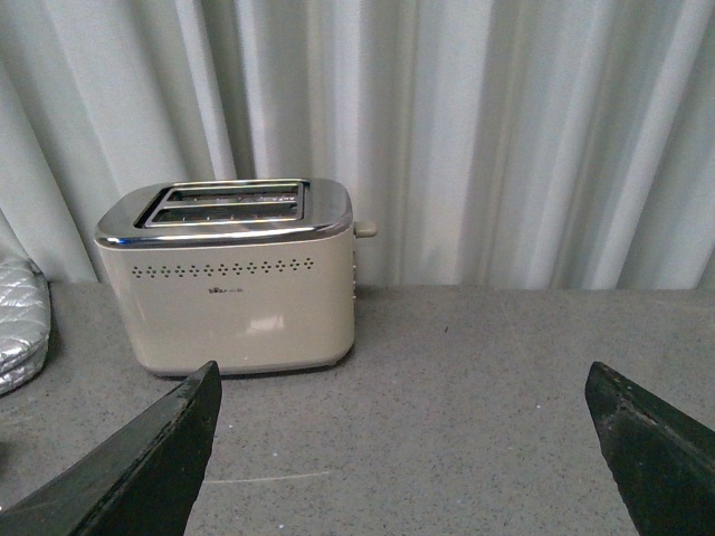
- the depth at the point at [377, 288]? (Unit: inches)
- approximately 26.3 in
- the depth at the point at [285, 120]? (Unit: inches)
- approximately 22.8 in
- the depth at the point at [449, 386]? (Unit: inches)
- approximately 19.1 in
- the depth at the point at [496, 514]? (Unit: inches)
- approximately 14.3 in
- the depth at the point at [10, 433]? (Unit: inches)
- approximately 17.3 in
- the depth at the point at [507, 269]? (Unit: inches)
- approximately 27.1 in
